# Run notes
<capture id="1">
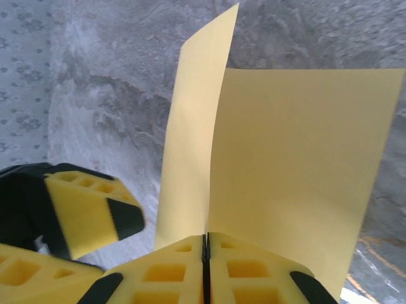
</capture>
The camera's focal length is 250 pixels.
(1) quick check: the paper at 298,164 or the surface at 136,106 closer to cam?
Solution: The paper at 298,164, by the look of it.
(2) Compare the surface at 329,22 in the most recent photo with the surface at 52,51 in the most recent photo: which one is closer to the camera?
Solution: The surface at 329,22 in the most recent photo, by the look of it.
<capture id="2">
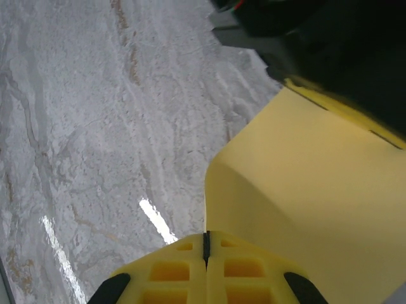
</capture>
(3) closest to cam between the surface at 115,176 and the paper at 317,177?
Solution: It's the paper at 317,177.
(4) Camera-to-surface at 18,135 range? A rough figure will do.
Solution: Depth: 211 mm.
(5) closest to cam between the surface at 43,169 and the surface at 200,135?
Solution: Pretty sure it's the surface at 200,135.
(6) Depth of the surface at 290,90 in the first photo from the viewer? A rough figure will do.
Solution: About 123 mm from the camera.
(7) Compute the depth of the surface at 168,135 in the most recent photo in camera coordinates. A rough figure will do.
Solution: Looks like 157 mm.
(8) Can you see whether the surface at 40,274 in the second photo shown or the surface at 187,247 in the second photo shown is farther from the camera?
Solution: I'd go with the surface at 40,274 in the second photo shown.
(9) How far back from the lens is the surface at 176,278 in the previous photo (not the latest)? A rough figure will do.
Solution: Depth: 71 mm.
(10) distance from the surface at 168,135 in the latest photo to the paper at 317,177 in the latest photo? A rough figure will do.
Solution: Approximately 89 mm.
